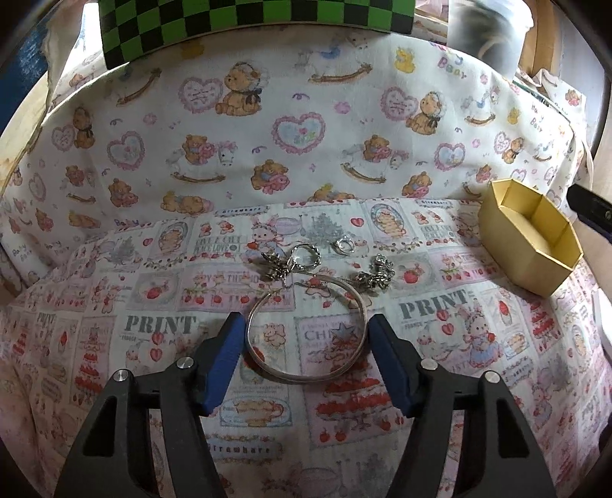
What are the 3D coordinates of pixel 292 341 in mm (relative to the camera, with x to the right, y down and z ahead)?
(-7, 46, 120)

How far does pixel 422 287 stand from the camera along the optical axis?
0.142 meters

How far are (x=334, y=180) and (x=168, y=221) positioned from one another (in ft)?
0.482

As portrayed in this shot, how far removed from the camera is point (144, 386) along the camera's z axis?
5.9cm

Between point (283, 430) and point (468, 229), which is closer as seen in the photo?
point (283, 430)

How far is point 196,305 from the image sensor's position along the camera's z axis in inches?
5.09

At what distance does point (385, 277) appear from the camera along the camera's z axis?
14.6cm

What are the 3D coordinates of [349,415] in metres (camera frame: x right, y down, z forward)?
(0.022, 0.079, 0.095)

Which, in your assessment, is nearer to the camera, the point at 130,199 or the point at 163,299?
the point at 163,299

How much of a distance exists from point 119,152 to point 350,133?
17.6 centimetres

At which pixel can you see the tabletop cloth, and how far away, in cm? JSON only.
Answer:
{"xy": [115, 345], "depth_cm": 10.7}

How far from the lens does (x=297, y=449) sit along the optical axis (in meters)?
0.083

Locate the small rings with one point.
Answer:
(343,245)

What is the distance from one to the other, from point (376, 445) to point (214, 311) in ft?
0.379

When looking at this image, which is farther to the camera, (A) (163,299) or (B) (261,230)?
(B) (261,230)

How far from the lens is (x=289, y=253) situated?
0.521 ft

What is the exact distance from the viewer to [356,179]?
18.2 cm

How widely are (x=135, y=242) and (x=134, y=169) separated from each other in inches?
2.51

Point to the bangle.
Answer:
(306, 377)

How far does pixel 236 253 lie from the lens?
0.156 metres
